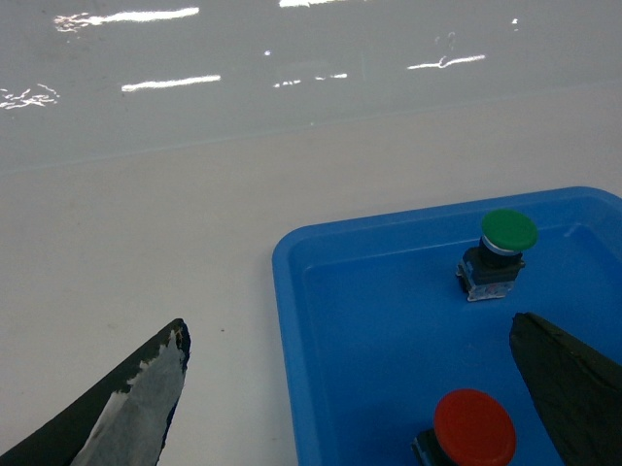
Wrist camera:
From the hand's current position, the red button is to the right.
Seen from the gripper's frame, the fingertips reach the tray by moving 4 cm to the right, 15 cm down and 15 cm forward.
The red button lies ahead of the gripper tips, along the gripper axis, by 4 cm.
